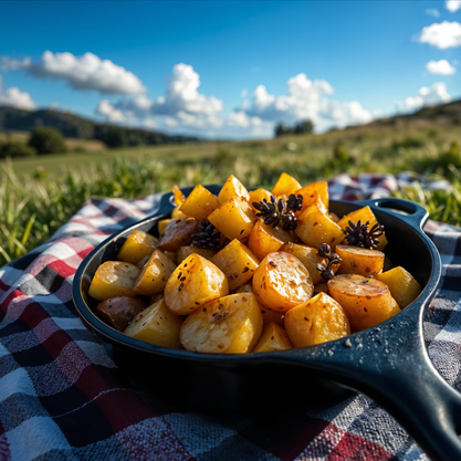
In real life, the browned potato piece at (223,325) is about 5.1cm long.
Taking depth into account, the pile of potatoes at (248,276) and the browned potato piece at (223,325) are 5.9cm apart.
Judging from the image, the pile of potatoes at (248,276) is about 22.0cm long.
